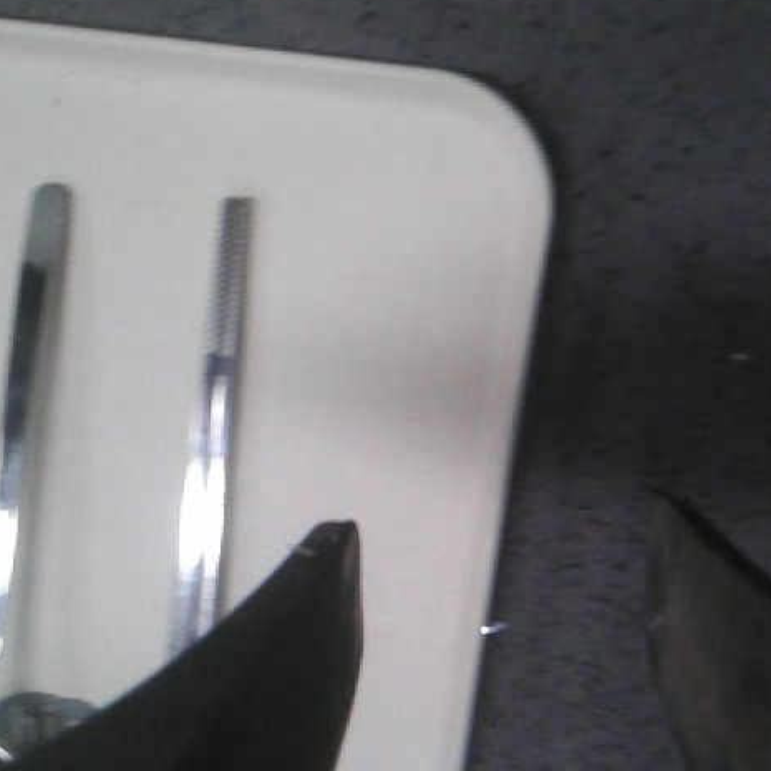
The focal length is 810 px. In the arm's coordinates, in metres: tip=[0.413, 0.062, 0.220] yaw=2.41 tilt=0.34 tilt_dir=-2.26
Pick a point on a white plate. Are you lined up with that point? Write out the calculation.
White plate: at (397, 181)
Spot straight below the gripper: (517, 465)
Offset right in the image ≈ -0.029 m
Offset up in the image ≈ 0.076 m
Image right, in the arm's axes = (cos(yaw), sin(yaw)) = (cos(2.41), sin(2.41)) = (-0.744, 0.668)
Image up, in the arm's axes = (-sin(yaw), cos(yaw)) = (-0.668, -0.744)
Move = offset right × image right + offset up × image up = -0.029 × (-0.744, 0.668) + 0.076 × (-0.668, -0.744) = (-0.029, -0.076) m
New position = tip + move = (0.413, 0.062) + (-0.029, -0.076) = (0.384, -0.014) m
Distance to move = √((-0.029)² + (-0.076)²) = 0.081 m
Lined up (within 0.02 m)? 0.081 ≥ 0.02, so no
